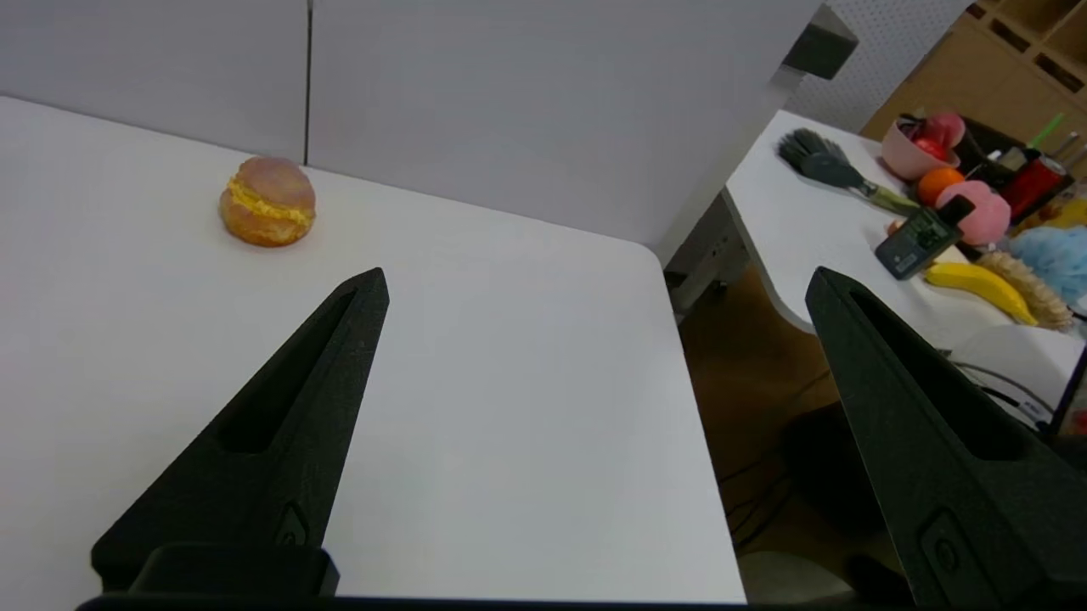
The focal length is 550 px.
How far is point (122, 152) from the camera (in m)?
0.48
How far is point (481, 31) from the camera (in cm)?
45.5
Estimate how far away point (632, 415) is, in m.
0.50
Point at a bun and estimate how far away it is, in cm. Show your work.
Location: (266, 200)
Endpoints: (267, 157), (267, 246)
Span in pixels = 246 - 157 = 89 px
Physical span ~ 7.4 cm
Depth = focal length * physical span / span in pixels = 550 * 7.4 / 89 = 45.7 cm
